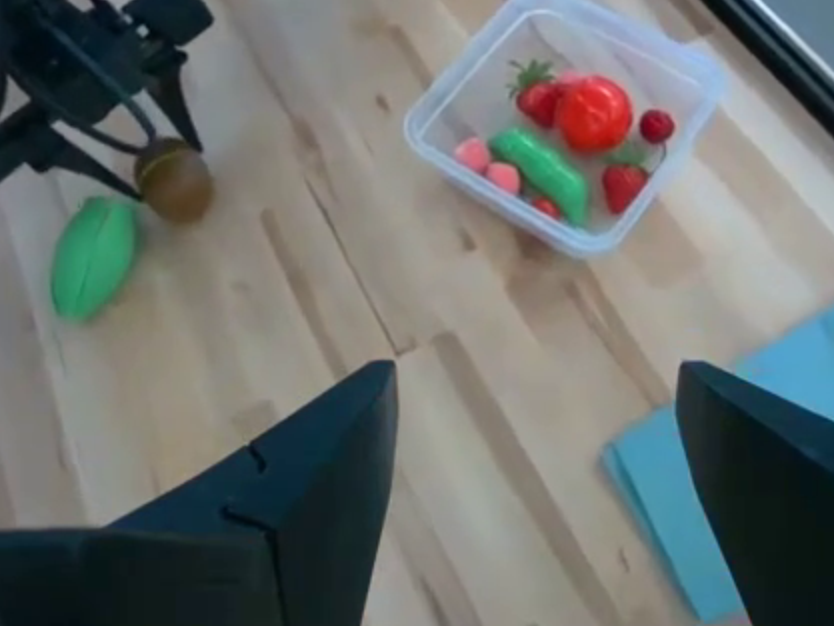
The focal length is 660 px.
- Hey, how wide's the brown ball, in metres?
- 0.059 meters
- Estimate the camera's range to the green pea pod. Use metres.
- 0.465 meters
